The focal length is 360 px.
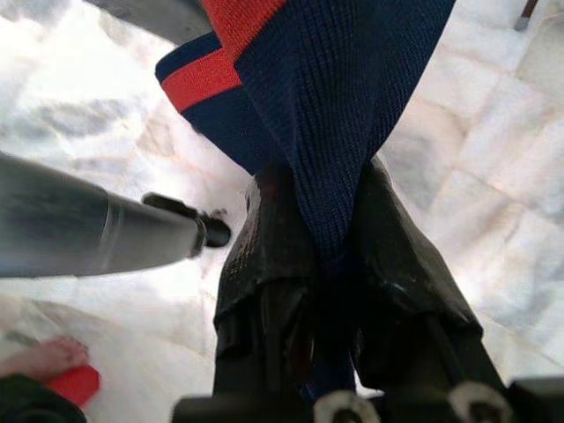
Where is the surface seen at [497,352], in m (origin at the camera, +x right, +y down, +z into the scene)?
(0.472, 0.314, 0.778)

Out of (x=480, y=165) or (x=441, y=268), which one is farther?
(x=480, y=165)

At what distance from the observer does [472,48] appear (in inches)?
36.08

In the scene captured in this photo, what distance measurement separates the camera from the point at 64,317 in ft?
2.639

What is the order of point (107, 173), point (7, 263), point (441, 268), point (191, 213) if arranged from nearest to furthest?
point (441, 268) → point (7, 263) → point (191, 213) → point (107, 173)

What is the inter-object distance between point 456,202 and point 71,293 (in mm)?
921

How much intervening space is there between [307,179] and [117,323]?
857 mm

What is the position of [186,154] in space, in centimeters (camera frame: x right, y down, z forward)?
(-21.7, -12.2, 80.4)

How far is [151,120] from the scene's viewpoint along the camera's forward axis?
2.703 ft

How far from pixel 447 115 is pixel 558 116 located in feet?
0.843

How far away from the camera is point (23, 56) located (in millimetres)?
883

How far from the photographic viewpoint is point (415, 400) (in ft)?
0.210

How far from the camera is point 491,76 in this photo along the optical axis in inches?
35.27

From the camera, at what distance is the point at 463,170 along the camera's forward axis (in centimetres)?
85.3

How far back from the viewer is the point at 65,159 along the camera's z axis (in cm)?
82.4

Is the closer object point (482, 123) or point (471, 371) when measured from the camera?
point (471, 371)

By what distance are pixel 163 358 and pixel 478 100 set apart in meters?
0.968

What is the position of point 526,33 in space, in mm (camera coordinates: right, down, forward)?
(627, -451, 912)

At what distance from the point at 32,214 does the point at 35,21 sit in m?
0.957

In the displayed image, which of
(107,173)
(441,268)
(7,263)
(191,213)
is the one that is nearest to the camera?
(441,268)

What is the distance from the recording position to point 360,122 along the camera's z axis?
2.42 inches

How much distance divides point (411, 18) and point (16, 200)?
0.228m

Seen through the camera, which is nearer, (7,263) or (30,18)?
(7,263)
